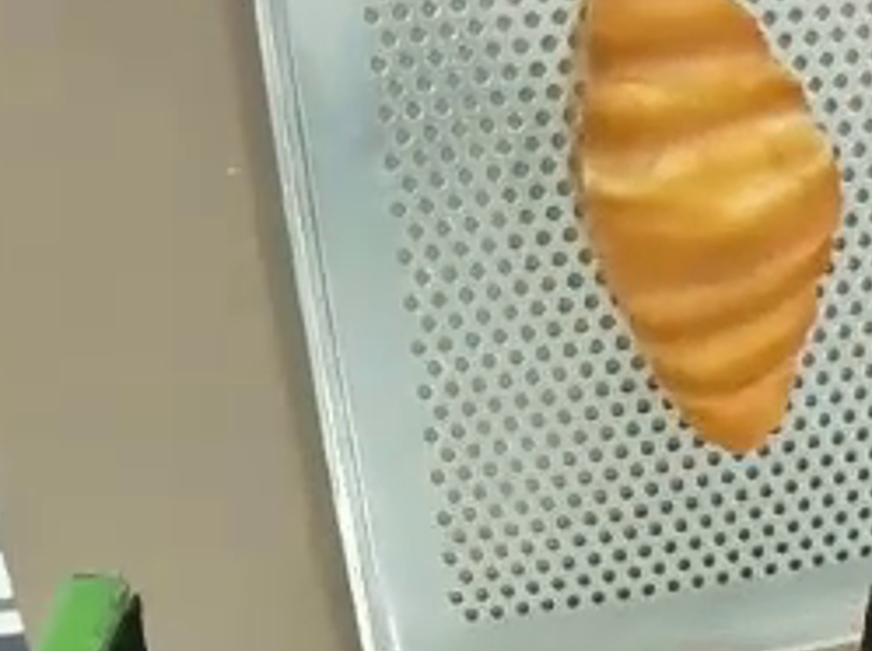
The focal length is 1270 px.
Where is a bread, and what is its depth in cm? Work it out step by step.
Position in the image: (705, 162)
Edges: (593, 239), (821, 131)
Span in the image = sqrt((821 - 593)**2 + (239 - 131)**2) = 252 px
True span ~ 6.7 cm
Depth = focal length * true span / span in the image = 1270 * 6.7 / 252 = 33.8 cm
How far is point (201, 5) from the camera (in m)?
0.35
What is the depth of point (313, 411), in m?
0.38
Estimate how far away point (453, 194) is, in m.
0.36
